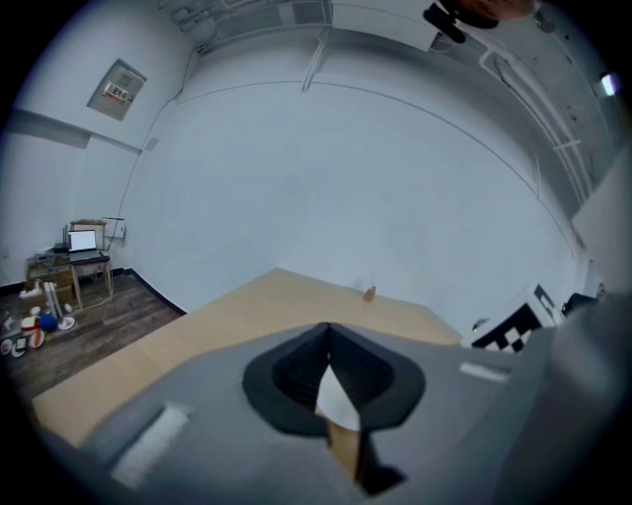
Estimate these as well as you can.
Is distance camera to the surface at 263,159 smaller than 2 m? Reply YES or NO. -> YES
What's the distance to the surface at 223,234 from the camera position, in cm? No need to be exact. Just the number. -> 90
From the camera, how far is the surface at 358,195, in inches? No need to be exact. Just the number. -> 32
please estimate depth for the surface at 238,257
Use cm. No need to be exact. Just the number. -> 91
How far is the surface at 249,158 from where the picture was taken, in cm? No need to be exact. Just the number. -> 83
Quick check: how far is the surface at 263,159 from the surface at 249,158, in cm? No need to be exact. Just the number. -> 10
